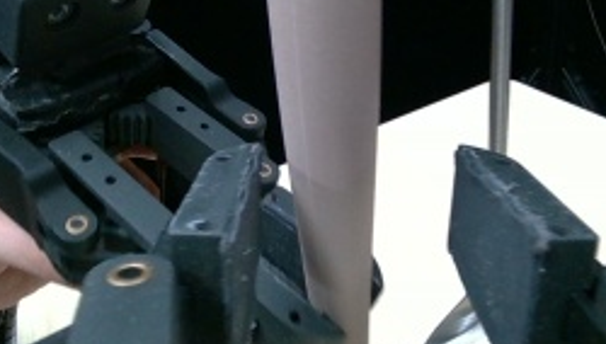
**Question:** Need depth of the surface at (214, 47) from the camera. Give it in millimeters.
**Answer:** roughly 1089 mm

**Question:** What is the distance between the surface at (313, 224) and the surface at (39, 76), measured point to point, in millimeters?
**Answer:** roughly 103 mm

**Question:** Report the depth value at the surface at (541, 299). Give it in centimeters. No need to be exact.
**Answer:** roughly 7 cm

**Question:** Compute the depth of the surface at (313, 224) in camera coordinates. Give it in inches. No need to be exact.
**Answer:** roughly 4 in

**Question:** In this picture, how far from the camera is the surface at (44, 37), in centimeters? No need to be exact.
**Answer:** roughly 15 cm

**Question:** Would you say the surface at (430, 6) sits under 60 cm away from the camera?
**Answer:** no

